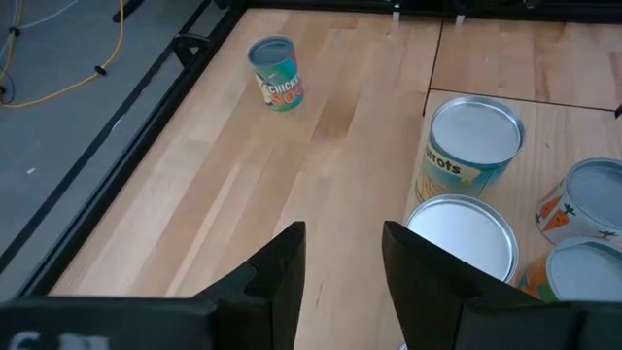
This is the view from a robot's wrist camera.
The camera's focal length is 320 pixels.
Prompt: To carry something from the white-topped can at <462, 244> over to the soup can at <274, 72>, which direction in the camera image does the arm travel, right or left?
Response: left

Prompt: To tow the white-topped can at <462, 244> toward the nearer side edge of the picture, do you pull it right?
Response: yes

